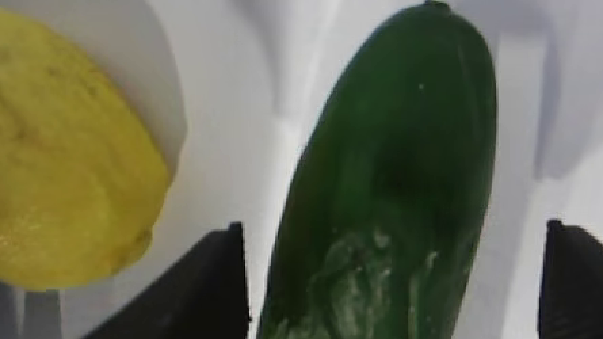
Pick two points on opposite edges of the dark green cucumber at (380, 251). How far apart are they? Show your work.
Actual size ~ 4.1 cm
Opposite edges: (280, 229), (469, 272)
Apparent size = sqrt((469 - 280)**2 + (272 - 229)**2) = 194 px
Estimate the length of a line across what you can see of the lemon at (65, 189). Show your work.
Actual size ~ 6.2 cm
Opposite edges: (65, 38), (65, 286)
Apparent size = 286 - 38 = 248 px
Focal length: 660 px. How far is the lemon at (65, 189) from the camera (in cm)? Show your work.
Depth = focal length * actual size / apparent size = 660 * 6.2 / 248 = 16.5 cm
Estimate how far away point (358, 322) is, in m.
0.131
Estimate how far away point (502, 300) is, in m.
0.162
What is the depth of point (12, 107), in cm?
15.4
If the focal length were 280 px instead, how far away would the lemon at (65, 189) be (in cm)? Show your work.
Depth = focal length * actual size / apparent size = 280 * 6.2 / 248 = 7.0 cm
